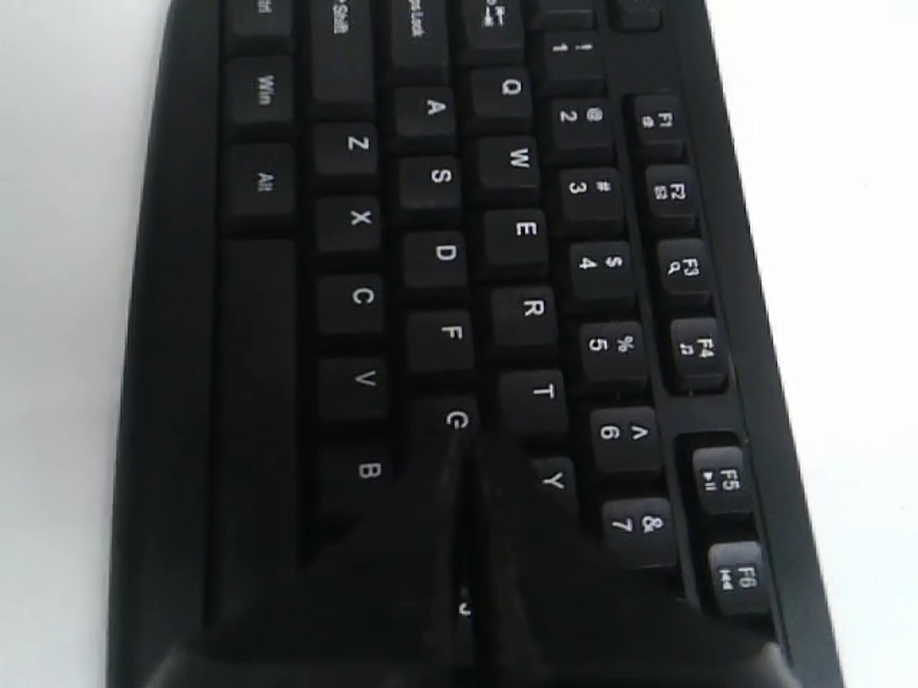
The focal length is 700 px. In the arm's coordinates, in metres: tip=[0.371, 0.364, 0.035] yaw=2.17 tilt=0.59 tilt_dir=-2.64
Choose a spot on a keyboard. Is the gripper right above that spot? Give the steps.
Keyboard: at (428, 215)
Where the gripper would land: (454, 507)
Error right in the picture ≈ -0.007 m
Error up in the picture ≈ 0.066 m
Picture right, in the arm's axes = (cos(yaw), sin(yaw)) = (cos(2.17), sin(2.17)) = (-0.564, 0.826)
Picture up, in the arm's axes = (-sin(yaw), cos(yaw)) = (-0.826, -0.564)
Move = error right × picture right + error up × picture up = -0.007 × (-0.564, 0.826) + 0.066 × (-0.826, -0.564) = (-0.051, -0.043) m
New position = tip + move = (0.371, 0.364) + (-0.051, -0.043) = (0.320, 0.321) m
Length of the move = √((-0.051)² + (-0.043)²) = 0.067 m
Lined up (within 0.02 m)? 0.067 ≥ 0.02, so no
